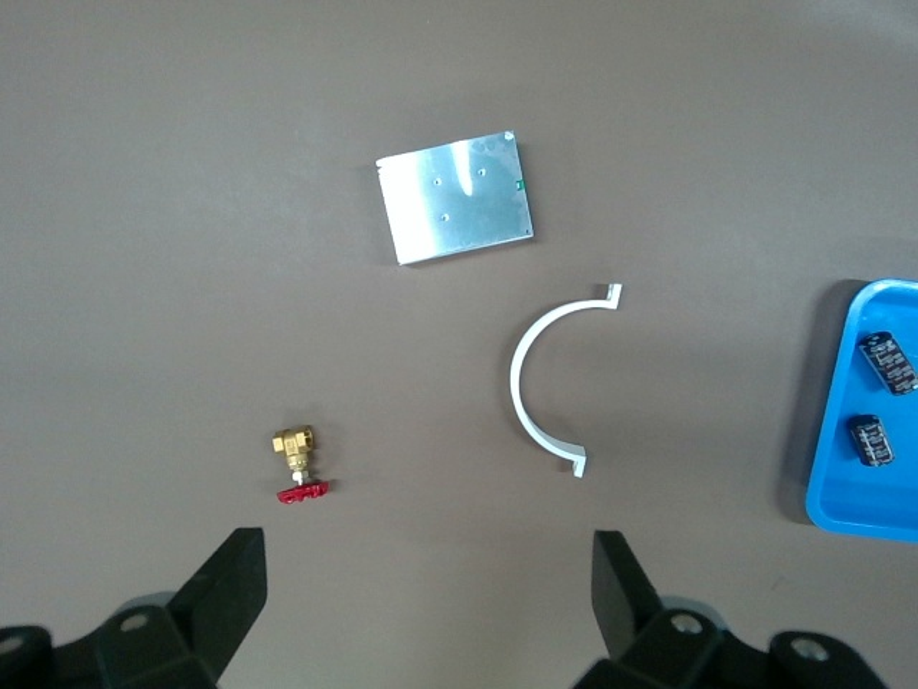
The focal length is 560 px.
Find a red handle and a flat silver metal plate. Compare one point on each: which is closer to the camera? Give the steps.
Red handle: at (303, 493), depth ≈ 57.0 cm
Flat silver metal plate: at (456, 204), depth ≈ 51.8 cm
Compare the depths: 51.8 < 57.0
Closer: flat silver metal plate
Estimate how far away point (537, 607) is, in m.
0.619
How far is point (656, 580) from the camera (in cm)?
61.3
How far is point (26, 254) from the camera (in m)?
0.563
